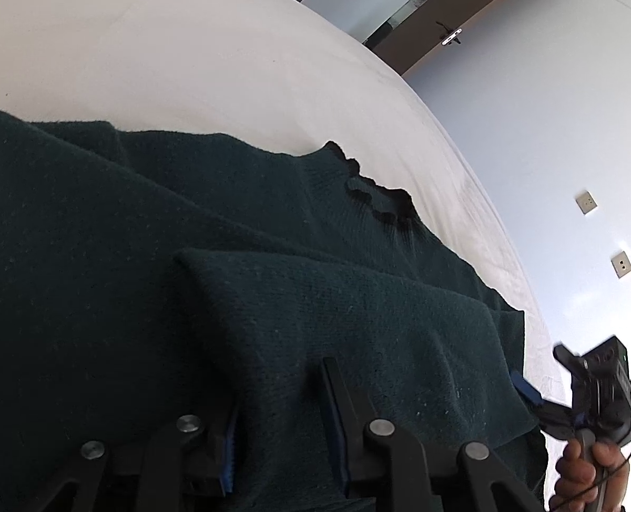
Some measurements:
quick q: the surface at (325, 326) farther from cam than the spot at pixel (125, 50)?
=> no
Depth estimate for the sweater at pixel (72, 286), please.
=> 0.071 m
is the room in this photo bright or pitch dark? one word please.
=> bright
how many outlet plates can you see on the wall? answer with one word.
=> two
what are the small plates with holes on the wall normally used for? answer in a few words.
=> plugging in electrical devices
